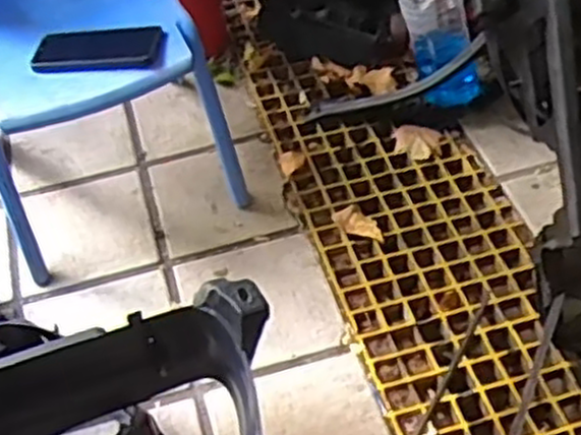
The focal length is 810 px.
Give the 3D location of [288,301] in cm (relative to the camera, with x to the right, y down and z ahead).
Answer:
(-0.3, 11.5, 110.6)

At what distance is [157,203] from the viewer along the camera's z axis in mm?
1241

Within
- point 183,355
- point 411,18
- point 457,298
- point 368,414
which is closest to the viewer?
point 183,355

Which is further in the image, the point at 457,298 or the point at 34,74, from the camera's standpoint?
the point at 457,298

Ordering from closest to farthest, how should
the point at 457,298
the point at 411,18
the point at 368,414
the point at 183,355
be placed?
the point at 183,355, the point at 368,414, the point at 457,298, the point at 411,18

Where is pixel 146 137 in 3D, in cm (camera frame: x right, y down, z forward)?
(-24.0, -13.3, 134.0)

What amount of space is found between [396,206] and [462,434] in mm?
379

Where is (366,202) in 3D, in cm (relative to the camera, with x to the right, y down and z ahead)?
(11.5, -2.2, 122.4)

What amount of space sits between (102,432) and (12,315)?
8.73 inches

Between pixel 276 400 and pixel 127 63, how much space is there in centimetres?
46.3

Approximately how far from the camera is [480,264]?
3.768ft

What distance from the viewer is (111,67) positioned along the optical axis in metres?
1.01

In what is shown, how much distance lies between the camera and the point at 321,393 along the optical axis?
3.285 feet

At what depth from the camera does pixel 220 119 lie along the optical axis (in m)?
1.15

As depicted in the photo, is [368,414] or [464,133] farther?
[464,133]

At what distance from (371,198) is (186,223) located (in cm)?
28.2

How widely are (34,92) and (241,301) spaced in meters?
0.39

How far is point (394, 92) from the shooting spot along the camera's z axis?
4.484 feet

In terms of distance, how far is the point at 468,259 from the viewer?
45.45 inches

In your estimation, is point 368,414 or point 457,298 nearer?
point 368,414

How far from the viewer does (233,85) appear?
56.24 inches

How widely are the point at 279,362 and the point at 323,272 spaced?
0.15 m

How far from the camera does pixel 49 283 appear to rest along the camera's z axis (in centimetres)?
113.8
